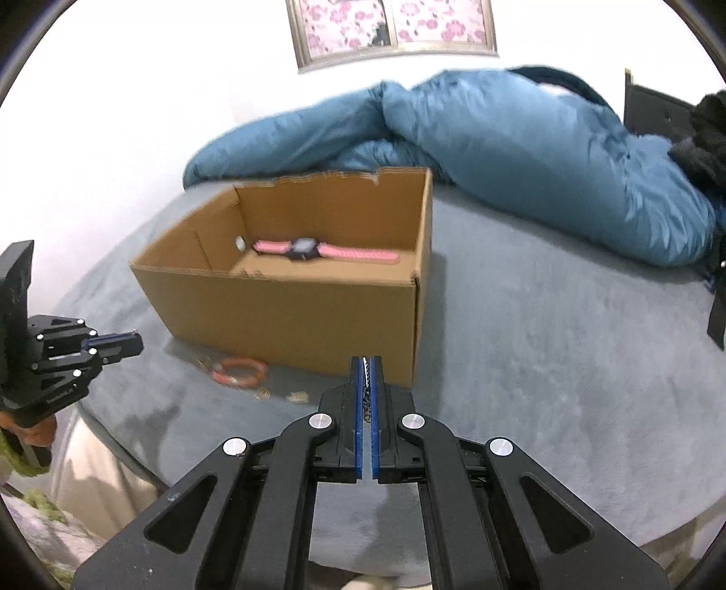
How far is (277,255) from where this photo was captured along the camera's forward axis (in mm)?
411

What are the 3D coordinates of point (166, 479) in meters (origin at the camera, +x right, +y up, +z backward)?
(-0.182, -0.162, -0.156)

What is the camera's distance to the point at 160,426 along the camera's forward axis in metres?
0.195

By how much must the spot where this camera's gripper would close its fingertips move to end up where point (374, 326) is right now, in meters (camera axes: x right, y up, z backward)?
(0.001, 0.018, -0.056)

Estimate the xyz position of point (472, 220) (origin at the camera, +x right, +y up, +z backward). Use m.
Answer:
(0.169, 0.129, -0.435)

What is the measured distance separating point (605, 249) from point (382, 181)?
382 mm

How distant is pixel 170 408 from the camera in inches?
8.36

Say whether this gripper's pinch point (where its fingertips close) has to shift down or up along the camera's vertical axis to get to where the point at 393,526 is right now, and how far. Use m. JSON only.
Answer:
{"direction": "down", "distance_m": 0.115}

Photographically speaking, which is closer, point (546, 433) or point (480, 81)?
point (546, 433)

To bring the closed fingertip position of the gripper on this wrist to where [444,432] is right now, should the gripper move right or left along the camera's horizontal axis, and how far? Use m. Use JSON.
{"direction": "right", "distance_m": 0.020}

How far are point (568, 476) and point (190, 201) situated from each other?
1.053 m

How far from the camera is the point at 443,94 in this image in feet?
1.275

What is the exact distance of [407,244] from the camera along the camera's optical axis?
0.380 m

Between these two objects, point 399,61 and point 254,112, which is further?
point 254,112

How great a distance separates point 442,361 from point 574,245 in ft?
1.043

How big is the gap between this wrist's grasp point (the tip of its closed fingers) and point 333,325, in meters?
0.073

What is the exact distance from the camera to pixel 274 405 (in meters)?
0.219

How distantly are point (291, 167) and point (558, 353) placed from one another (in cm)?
79.4

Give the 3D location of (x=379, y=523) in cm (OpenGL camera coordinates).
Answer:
(0.5, -15.0, -14.1)

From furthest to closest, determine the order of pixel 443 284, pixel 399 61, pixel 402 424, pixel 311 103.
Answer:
pixel 311 103, pixel 399 61, pixel 443 284, pixel 402 424

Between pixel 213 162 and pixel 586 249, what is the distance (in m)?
1.086

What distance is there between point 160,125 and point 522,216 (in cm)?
198.0

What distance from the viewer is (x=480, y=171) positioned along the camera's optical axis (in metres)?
0.398

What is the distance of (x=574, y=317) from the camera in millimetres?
258

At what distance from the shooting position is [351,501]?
154 millimetres

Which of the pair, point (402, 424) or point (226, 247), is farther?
point (226, 247)

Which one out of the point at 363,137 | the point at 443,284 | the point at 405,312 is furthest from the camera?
the point at 363,137
